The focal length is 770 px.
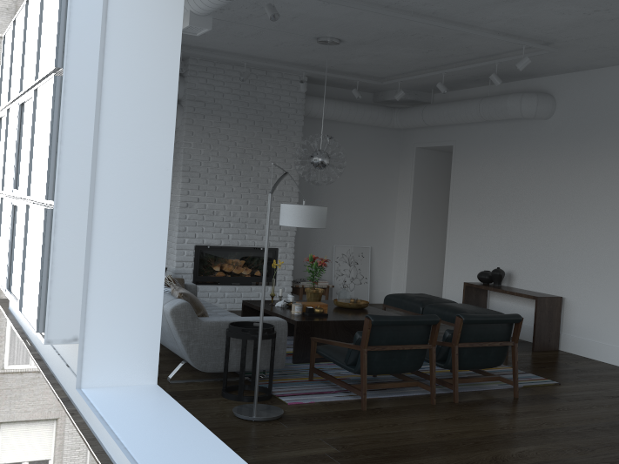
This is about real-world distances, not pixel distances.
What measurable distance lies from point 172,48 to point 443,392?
391 cm

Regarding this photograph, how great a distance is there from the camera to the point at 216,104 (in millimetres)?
10021

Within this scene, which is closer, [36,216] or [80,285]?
[80,285]

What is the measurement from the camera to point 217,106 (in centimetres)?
1002

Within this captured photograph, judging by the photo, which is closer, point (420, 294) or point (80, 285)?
point (80, 285)

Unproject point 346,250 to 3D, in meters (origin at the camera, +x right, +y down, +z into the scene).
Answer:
(0.55, 0.27, 11.64)

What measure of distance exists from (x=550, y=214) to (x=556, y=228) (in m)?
0.20

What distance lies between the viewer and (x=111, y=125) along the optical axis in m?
3.53

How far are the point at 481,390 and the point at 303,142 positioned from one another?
10.4 feet

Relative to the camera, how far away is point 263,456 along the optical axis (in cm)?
457

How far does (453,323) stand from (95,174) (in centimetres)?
541

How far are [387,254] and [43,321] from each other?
7893 mm

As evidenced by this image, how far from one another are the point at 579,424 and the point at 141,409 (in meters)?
3.64

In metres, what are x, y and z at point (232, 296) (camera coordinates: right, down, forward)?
(-1.00, 0.85, 10.29)

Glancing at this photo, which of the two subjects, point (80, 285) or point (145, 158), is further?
point (80, 285)

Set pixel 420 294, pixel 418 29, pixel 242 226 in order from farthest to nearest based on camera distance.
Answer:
pixel 242 226, pixel 420 294, pixel 418 29

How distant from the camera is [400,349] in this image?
19.3ft

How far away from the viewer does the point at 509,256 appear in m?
9.62

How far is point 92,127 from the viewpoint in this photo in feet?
15.2

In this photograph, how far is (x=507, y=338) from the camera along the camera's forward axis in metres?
6.38

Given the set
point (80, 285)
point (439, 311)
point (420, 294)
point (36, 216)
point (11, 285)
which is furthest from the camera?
point (36, 216)

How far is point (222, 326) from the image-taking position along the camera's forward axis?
6.05 metres

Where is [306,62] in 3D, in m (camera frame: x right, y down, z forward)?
(-0.04, -2.11, 9.54)
